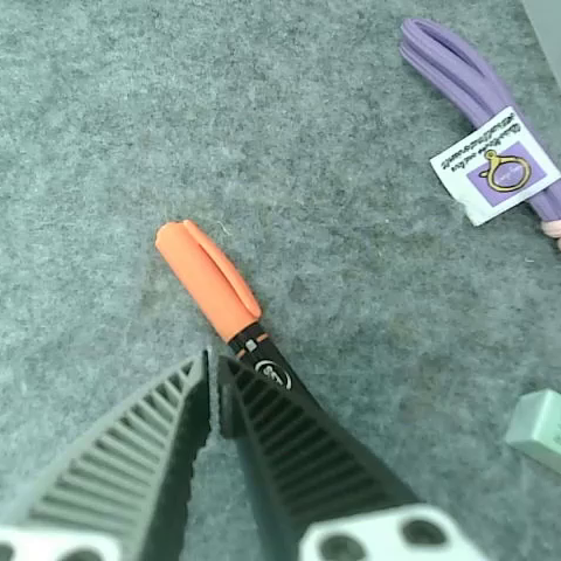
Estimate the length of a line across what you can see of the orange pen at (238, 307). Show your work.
Actual size ≈ 1.4 cm
Endpoints: (214, 326), (253, 297)
Apparent size = √((253 − 214)² + (326 − 297)²) = 49 px
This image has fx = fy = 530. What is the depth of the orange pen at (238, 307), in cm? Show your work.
Depth = focal length × actual size ÷ apparent size = 530 × 1.4 ÷ 49 = 15.1 cm
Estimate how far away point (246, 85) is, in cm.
19.5
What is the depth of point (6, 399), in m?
0.15
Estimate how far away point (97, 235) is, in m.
0.17
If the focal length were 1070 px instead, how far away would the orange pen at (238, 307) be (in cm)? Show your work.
Depth = focal length × actual size ÷ apparent size = 1070 × 1.4 ÷ 49 = 30.6 cm
